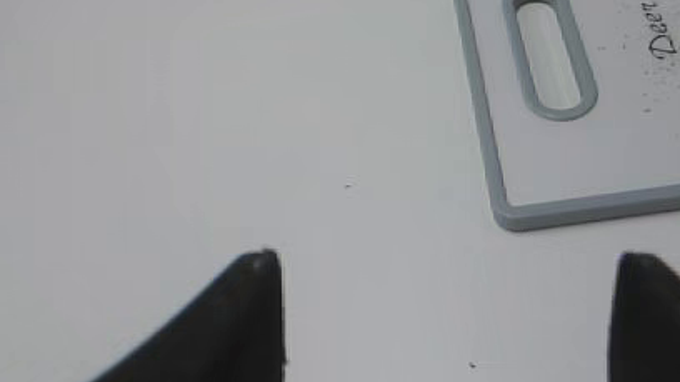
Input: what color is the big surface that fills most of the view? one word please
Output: white
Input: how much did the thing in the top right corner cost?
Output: i can't tell its price from a photo.
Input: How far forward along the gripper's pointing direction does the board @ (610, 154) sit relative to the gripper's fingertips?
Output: 28.1 centimeters forward.
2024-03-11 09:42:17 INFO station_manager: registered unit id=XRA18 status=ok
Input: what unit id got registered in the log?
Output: the registered unit id is XRA18.
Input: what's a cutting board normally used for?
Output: it's used for chopping and slicing food without damaging the counter.
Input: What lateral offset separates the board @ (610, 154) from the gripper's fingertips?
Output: Maybe 8.8 centimeters to the right.
